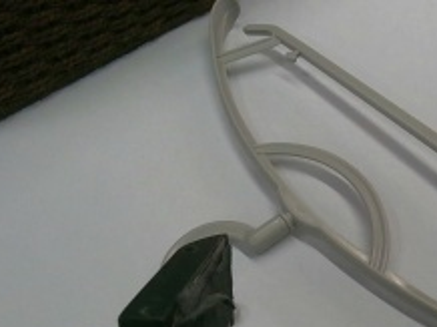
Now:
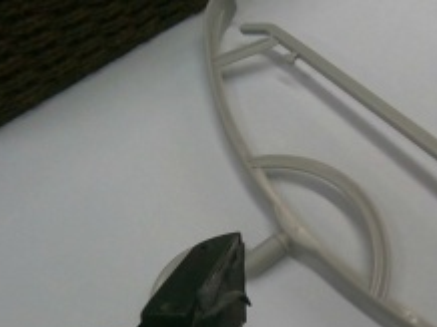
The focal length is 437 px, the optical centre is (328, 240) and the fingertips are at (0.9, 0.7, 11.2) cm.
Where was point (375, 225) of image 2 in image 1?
[376, 208]
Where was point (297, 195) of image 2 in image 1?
[299, 181]
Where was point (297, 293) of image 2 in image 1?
[300, 269]
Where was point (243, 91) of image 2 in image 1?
[246, 86]
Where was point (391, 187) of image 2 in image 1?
[390, 175]
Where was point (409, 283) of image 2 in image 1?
[410, 262]
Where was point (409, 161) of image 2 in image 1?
[407, 152]
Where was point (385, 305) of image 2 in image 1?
[388, 282]
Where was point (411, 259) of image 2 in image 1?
[411, 240]
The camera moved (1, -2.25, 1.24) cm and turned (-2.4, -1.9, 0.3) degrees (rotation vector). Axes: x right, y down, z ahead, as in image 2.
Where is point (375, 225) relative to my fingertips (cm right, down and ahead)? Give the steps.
Match in image 1: (376, 208)
Lens distortion: small
Corrected for the turn = (376, 208) rotated by (2.4, 1.9, -0.3) degrees = (391, 189)
Parallax in y = 189 - 225 = -36 px
Pixels from centre = 189 - 240 = -51 px
Depth = (focal length * move down - pixels from centre * move ahead) / parallax = (437 * (-2.25) - (-51) * 1.24) / (-36) = (-983.25 - (-63.24)) / (-36) = -920.01 / (-36) = 25.6 cm
Right of the camera = (x - centre x) * depth / focal length = (375 - 328) * 25.6 / 437 = 2.8 cm
Down from the camera = (y - centre y) * depth / focal length = (225 - 240) * 25.6 / 437 = -0.9 cm
Offset = (right, down, depth) - fingertips = (2.8, -0.9, 25.6) - (0.9, 0.7, 11.2) = (1.9, -1.6, 14.4) cm
If I closed now, would that point be between the fingertips? no
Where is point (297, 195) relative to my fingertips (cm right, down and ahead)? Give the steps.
Match in image 1: (299, 181)
Lens distortion: small
Corrected for the turn = (299, 181) rotated by (2.4, 1.9, -0.3) degrees = (313, 162)
Parallax in y = 162 - 195 = -33 px
Pixels from centre = 162 - 240 = -78 px
Depth = (focal length * move down - pixels from centre * move ahead) / parallax = (437 * (-2.25) - (-78) * 1.24) / (-33) = (-983.25 - (-96.72)) / (-33) = -886.53 / (-33) = 26.9 cm
Right of the camera = (x - centre x) * depth / focal length = (297 - 328) * 26.9 / 437 = -1.9 cm
Down from the camera = (y - centre y) * depth / focal length = (195 - 240) * 26.9 / 437 = -2.8 cm
Offset = (right, down, depth) - fingertips = (-1.9, -2.8, 26.9) - (0.9, 0.7, 11.2) = (-2.8, -3.5, 15.7) cm
If I closed now, would that point be between the fingertips? no
